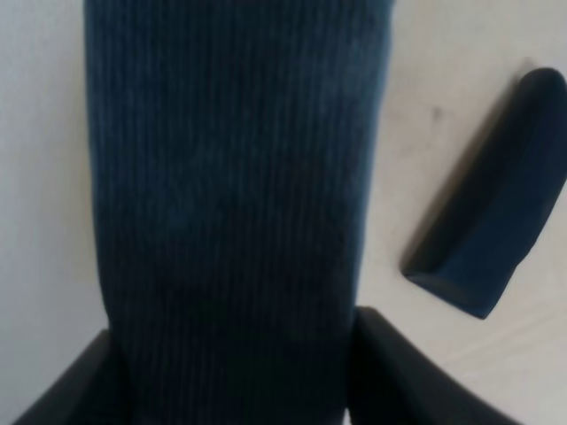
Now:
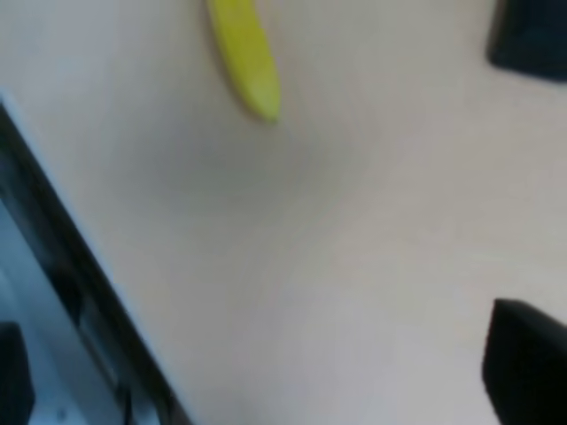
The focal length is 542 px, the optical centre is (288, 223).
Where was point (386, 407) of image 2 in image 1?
out of view
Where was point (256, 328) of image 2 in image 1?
out of view
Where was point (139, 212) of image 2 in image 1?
out of view
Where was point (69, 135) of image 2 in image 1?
out of view
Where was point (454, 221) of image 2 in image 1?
out of view
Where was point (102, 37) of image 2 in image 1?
out of view
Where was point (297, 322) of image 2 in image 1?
out of view
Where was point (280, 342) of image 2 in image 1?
out of view
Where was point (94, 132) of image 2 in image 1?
out of view
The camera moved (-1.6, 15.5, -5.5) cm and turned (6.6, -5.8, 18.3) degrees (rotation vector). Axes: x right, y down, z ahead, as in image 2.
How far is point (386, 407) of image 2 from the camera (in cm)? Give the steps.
Same point in image 1: out of view, so can't triangulate
Depth by eye ~ 34.1 cm
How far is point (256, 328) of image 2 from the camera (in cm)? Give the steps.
Same point in image 1: out of view, so can't triangulate
Depth by eye ~ 34.3 cm
